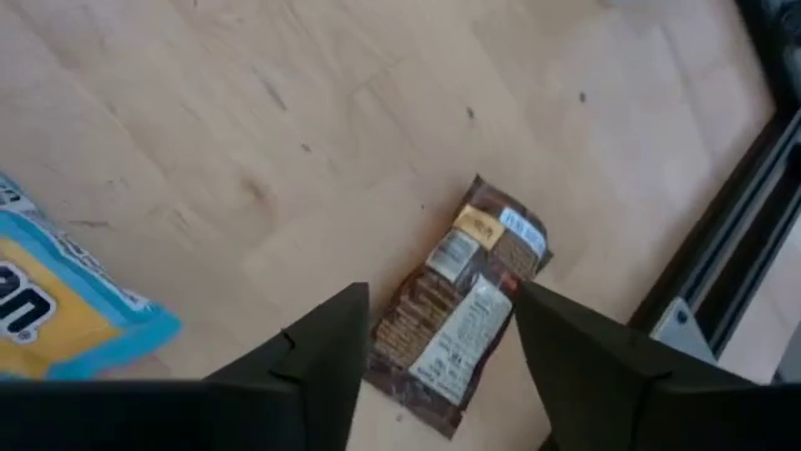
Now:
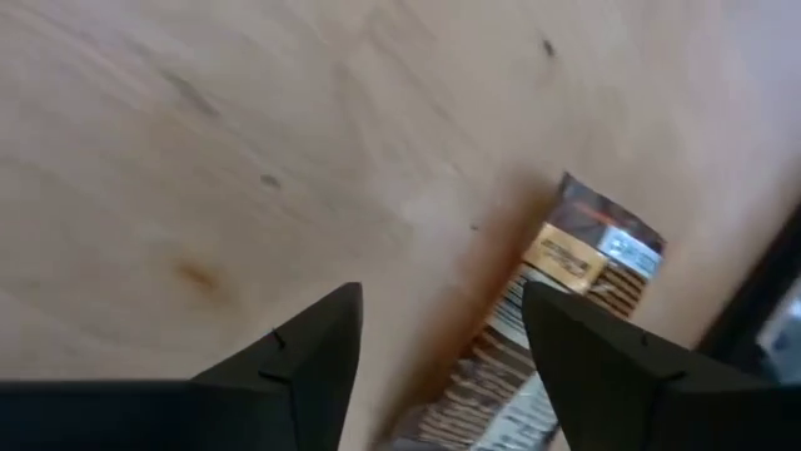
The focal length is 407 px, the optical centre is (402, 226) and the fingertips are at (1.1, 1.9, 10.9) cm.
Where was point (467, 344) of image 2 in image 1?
[412, 276]
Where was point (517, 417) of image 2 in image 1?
[447, 344]
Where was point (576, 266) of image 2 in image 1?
[485, 230]
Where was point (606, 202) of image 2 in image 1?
[503, 195]
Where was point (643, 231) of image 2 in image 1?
[527, 212]
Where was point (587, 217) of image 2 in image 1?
[491, 201]
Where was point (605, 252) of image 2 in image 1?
[503, 223]
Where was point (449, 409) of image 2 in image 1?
[399, 322]
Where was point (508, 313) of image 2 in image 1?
[442, 257]
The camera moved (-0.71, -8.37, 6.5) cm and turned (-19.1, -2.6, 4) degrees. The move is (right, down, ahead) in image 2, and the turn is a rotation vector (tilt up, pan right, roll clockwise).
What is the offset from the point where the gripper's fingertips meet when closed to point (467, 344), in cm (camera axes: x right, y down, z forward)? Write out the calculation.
In image 1: (412, 276)
Lens distortion: small
With the camera's turn undone = (412, 276) rotated by (19.1, 2.6, -4) degrees = (430, 137)
Shift in y = 137 - 344 = -207 px
Pixels from centre = 137 - 226 = -89 px
Depth = (focal length * move down - pixels from centre * move ahead) / shift = (407 * (-8.37) - (-89) * 6.5) / (-207) = (-3406.59 - (-578.5)) / (-207) = -2828.09 / (-207) = 13.7 cm
Right of the camera = (x - centre x) * depth / focal length = (467 - 402) * 13.7 / 407 = 2.2 cm
Down from the camera = (y - centre y) * depth / focal length = (344 - 226) * 13.7 / 407 = 4.0 cm
Offset = (right, down, depth) - fingertips = (2.2, 4.0, 13.7) - (1.1, 1.9, 10.9) = (1.1, 2.1, 2.8) cm
Between the fingers? no
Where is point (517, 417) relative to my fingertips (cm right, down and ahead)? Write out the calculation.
In image 1: (447, 344)
Lens distortion: small
With the camera's turn undone = (447, 344) rotated by (19.1, 2.6, -4) degrees = (467, 202)
Shift in y = 202 - 417 = -215 px
Pixels from centre = 202 - 226 = -24 px
Depth = (focal length * move down - pixels from centre * move ahead) / shift = (407 * (-8.37) - (-24) * 6.5) / (-215) = (-3406.59 - (-156)) / (-215) = -3250.59 / (-215) = 15.1 cm
Right of the camera = (x - centre x) * depth / focal length = (517 - 402) * 15.1 / 407 = 4.3 cm
Down from the camera = (y - centre y) * depth / focal length = (417 - 226) * 15.1 / 407 = 7.1 cm
Offset = (right, down, depth) - fingertips = (4.3, 7.1, 15.1) - (1.1, 1.9, 10.9) = (3.2, 5.2, 4.2) cm
Between the fingers? no
